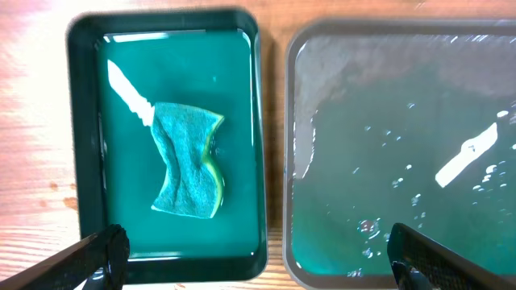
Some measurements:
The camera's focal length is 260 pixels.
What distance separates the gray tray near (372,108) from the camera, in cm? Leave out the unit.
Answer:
29.2
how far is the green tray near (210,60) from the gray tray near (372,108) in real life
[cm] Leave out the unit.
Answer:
18.8
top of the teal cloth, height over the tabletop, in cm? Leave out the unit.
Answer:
3.4
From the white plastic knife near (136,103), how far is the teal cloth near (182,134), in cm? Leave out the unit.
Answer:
7.5
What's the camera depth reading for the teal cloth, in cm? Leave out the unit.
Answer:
26.0
